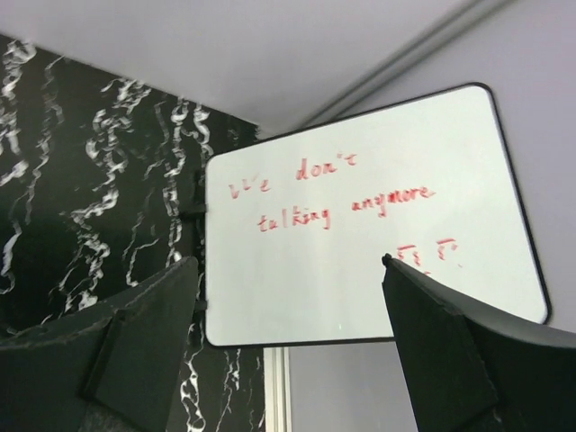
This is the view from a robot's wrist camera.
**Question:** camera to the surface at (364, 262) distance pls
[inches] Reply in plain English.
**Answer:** The camera depth at the surface at (364, 262) is 17.0 inches.

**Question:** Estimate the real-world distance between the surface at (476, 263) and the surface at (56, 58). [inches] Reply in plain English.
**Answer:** The surface at (476, 263) and the surface at (56, 58) are 24.0 inches apart.

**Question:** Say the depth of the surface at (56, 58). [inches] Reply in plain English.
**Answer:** The distance between the camera and the surface at (56, 58) comes out to 19.4 inches.

